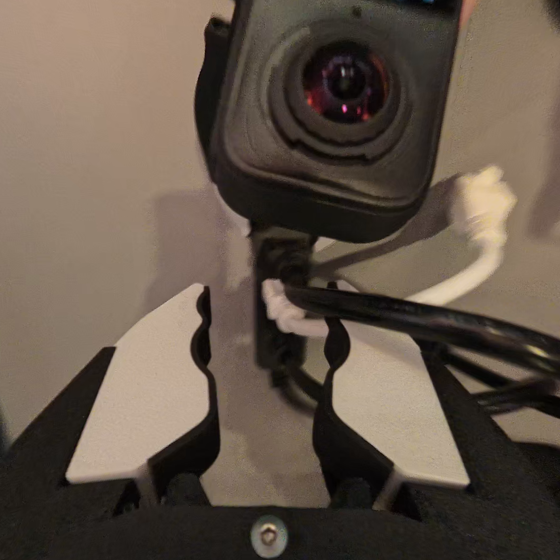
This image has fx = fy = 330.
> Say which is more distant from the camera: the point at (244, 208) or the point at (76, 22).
The point at (76, 22)
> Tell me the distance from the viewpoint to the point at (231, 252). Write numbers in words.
Twenty-four centimetres
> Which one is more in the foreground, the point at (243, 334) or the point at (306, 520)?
The point at (306, 520)
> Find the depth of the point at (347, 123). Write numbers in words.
Six centimetres
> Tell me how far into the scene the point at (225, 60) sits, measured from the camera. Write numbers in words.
Thirteen centimetres
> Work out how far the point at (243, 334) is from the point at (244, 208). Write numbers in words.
Twenty centimetres
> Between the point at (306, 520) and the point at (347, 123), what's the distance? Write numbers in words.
Seven centimetres
